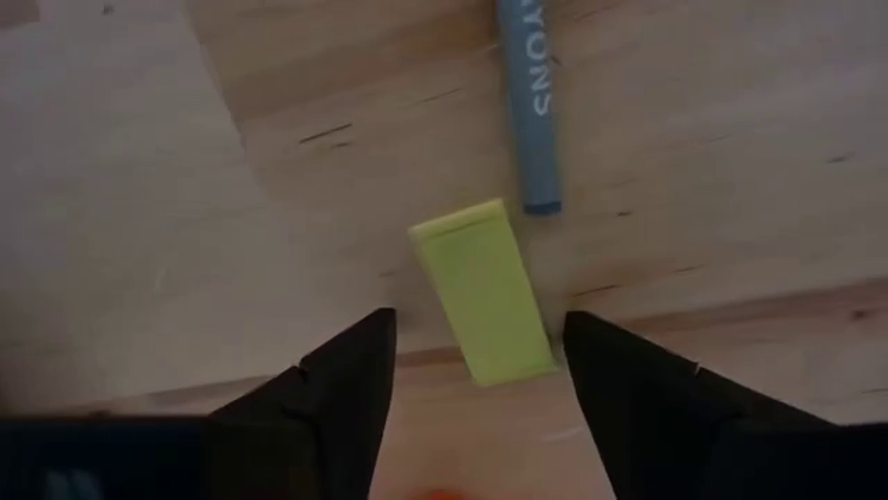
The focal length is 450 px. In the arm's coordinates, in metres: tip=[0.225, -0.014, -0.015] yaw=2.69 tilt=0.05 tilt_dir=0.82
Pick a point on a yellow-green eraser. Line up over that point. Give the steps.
Yellow-green eraser: pixel (483, 289)
Spot straight below the gripper: (488, 332)
Gap right in the image: about -0.002 m
Gap up in the image: about 0.013 m
Image right, in the arm's axes = (cos(yaw), sin(yaw)) = (cos(2.69), sin(2.69)) = (-0.900, 0.436)
Image up, in the arm's axes = (-sin(yaw), cos(yaw)) = (-0.436, -0.900)
Move = gap right * image right + gap up * image up = -0.002 * (-0.900, 0.436) + 0.013 * (-0.436, -0.900) = (-0.004, -0.013) m
New position = tip + move = (0.225, -0.014) + (-0.004, -0.013) = (0.221, -0.027) m
Length of the move = sqrt((-0.004)^2 + (-0.013)^2) = 0.014 m
Lined up before the move (within 0.02 m)? 0.014 < 0.02, so yes
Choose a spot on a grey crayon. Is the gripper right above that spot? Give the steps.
Grey crayon: pixel (532, 103)
Spot straight below the gripper: (488, 332)
Gap right in the image: about 0.006 m
Gap up in the image: about 0.054 m
Image right, in the arm's axes = (cos(yaw), sin(yaw)) = (cos(2.69), sin(2.69)) = (-0.900, 0.436)
Image up, in the arm's axes = (-sin(yaw), cos(yaw)) = (-0.436, -0.900)
Move = gap right * image right + gap up * image up = 0.006 * (-0.900, 0.436) + 0.054 * (-0.436, -0.900) = (-0.029, -0.046) m
New position = tip + move = (0.225, -0.014) + (-0.029, -0.046) = (0.196, -0.060) m
Length of the move = sqrt((-0.029)^2 + (-0.046)^2) = 0.054 m
Lined up (within 0.02 m)? 0.054 >= 0.02, so no
